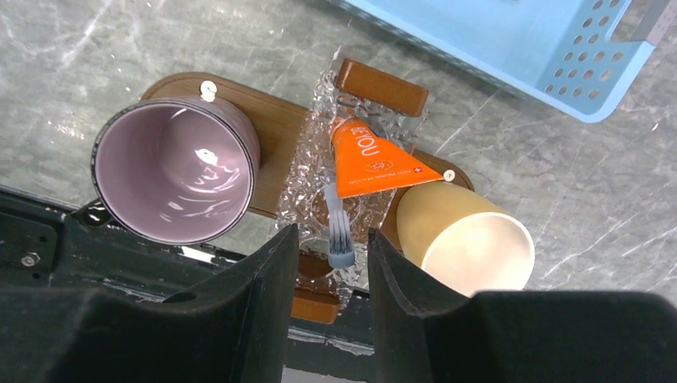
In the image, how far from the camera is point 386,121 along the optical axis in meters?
0.235

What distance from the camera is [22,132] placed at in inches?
11.20

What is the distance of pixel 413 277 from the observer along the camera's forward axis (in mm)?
89

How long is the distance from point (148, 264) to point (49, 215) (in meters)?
0.093

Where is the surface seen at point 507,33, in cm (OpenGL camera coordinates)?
(14.5, 13.9, -30.6)

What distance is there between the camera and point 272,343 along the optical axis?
0.324ft

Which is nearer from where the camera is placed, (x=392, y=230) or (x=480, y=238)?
(x=480, y=238)

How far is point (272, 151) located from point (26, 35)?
0.203 m

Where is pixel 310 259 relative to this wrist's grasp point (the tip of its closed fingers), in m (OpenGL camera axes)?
(-0.020, -0.035, -0.116)

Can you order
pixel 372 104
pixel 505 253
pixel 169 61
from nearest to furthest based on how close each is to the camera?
pixel 372 104, pixel 505 253, pixel 169 61

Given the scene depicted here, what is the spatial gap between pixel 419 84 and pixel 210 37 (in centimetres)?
18.2

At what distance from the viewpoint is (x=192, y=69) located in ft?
0.937

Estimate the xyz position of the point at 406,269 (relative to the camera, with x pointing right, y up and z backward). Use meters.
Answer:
(0.017, -0.022, -0.095)

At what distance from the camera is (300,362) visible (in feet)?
1.311

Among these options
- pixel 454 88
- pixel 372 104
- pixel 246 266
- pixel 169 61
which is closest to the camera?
pixel 246 266

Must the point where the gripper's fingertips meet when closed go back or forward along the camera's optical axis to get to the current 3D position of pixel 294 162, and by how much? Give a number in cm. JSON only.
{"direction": "forward", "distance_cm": 9.0}

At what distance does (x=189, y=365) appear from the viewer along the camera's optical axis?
55 millimetres

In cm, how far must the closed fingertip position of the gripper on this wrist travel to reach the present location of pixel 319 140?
10.2

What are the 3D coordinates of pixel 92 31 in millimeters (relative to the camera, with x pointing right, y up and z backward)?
(-197, 123, -267)

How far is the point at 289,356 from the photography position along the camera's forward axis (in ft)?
1.291

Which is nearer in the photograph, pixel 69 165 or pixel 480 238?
pixel 480 238

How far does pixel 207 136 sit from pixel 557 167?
34.5cm

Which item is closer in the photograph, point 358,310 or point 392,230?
point 392,230

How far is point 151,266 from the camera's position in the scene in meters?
0.338

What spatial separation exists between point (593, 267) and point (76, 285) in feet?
1.866

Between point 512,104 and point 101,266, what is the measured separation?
16.76 inches

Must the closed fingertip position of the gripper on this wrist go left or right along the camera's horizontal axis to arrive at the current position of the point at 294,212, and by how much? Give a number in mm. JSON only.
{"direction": "left", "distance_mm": 30}
